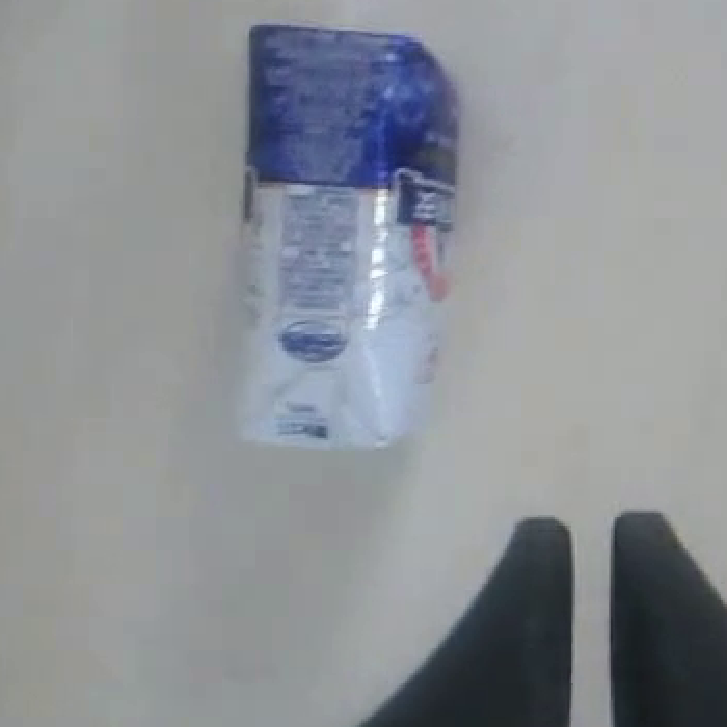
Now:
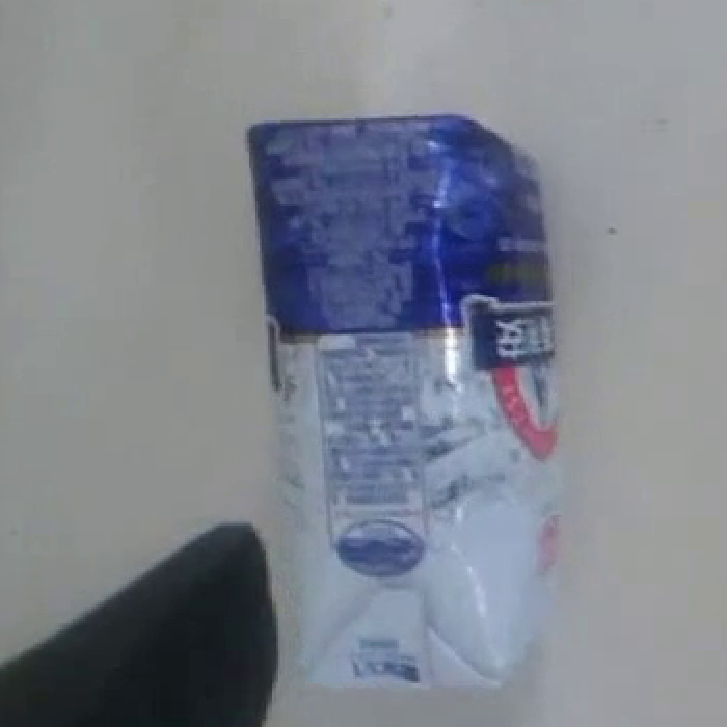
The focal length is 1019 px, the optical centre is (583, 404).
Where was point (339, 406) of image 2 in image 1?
[297, 236]
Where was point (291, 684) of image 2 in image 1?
[214, 466]
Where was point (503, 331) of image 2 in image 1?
[421, 199]
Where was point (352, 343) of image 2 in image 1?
[312, 192]
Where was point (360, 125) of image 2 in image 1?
[338, 35]
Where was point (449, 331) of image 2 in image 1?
[383, 191]
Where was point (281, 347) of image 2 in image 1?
[256, 190]
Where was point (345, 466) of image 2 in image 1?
[296, 280]
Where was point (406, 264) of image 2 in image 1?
[358, 139]
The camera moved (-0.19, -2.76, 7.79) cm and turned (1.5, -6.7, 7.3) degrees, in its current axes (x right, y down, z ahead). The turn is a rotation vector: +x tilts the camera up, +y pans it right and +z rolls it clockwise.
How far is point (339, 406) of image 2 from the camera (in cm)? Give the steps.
In image 1: (297, 236)
Lens distortion: small
With the camera's turn undone = (297, 236) rotated by (-1.5, 6.7, -7.3) degrees = (406, 296)
Disparity in y = 296 − 406 = -110 px
Pixels from centre = 296 − 404 = -108 px
Depth = (focal length × move down − pixels from centre × move ahead) ÷ disparity = (1019 × (-2.76) − (-108) × 7.79) ÷ (-110) = (-2812.44 − (-841.32)) ÷ (-110) = -1971.12 ÷ (-110) = 17.9 cm
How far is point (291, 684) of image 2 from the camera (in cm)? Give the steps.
In image 1: (214, 466)
Lens distortion: small
With the camera's turn undone = (214, 466) rotated by (-1.5, 6.7, -7.3) degrees = (355, 528)
Disparity in y = 528 − 684 = -156 px
Pixels from centre = 528 − 404 = 124 px
Depth = (focal length × move down − pixels from centre × move ahead) ÷ disparity = (1019 × (-2.76) − 124 × 7.79) ÷ (-156) = (-2812.44 − 965.96) ÷ (-156) = -3778.4 ÷ (-156) = 24.2 cm
